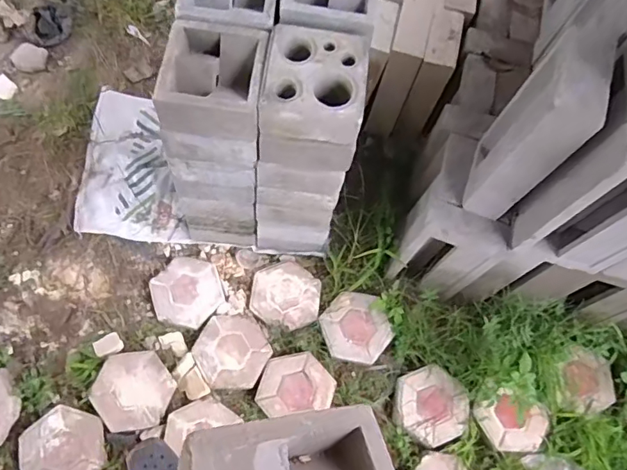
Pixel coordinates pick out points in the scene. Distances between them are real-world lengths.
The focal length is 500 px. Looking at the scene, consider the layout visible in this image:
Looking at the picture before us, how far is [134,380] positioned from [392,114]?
1080 millimetres

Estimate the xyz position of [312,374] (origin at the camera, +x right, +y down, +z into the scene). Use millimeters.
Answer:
(-3, 383, 1359)

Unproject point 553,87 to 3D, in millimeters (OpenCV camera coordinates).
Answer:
(419, -258, 900)

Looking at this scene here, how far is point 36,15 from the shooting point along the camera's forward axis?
1704 millimetres

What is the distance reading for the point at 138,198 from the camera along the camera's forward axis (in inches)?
61.24

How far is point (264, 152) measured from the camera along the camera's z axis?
42.25 inches

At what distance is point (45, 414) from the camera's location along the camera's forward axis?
1.22 m

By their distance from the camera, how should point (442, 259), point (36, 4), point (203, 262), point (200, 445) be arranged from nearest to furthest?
point (200, 445) → point (442, 259) → point (203, 262) → point (36, 4)

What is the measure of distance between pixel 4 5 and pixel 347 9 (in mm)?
1332

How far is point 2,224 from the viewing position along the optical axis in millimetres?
1464

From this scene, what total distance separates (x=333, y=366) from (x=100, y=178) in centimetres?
92.1

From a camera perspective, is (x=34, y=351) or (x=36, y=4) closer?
(x=34, y=351)

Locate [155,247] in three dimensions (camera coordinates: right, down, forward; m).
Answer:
(-0.482, 0.038, 1.502)

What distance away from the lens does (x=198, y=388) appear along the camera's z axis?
133.7cm

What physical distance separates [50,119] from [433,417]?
4.896ft

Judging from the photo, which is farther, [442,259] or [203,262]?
[203,262]

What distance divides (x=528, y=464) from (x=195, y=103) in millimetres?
1265

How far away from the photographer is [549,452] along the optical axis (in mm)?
1369

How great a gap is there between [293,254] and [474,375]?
2.013 ft

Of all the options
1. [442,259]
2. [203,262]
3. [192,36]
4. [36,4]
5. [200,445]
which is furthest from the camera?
[36,4]

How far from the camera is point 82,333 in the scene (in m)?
1.37

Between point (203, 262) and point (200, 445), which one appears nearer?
point (200, 445)

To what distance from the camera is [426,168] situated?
4.806 feet
